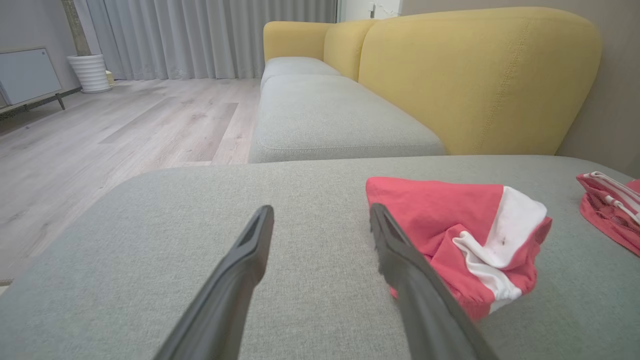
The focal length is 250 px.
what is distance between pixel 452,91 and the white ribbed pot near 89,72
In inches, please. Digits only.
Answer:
134.9
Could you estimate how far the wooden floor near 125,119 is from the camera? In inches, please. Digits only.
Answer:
70.8
